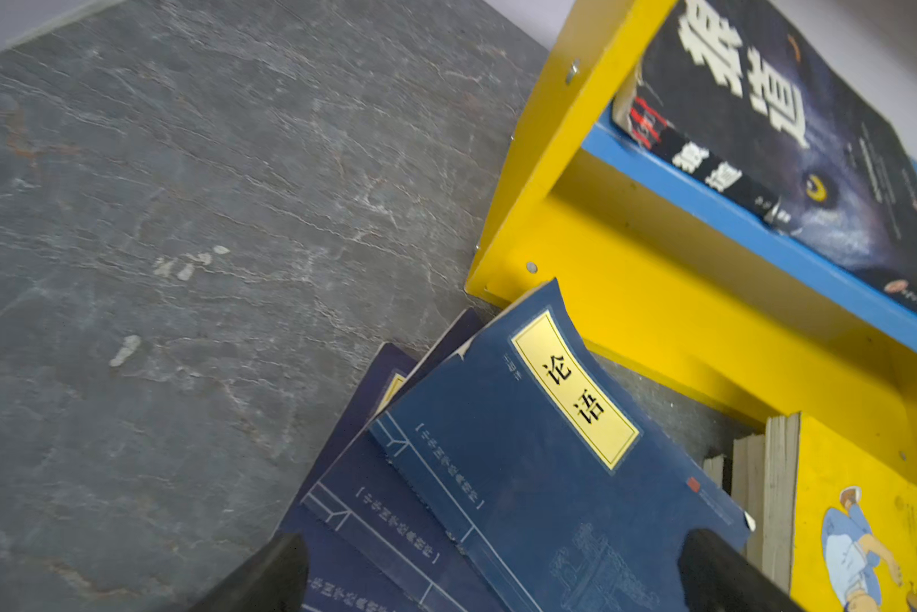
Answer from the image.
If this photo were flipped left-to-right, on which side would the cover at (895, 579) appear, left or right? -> Left.
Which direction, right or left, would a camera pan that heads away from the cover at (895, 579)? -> Left.
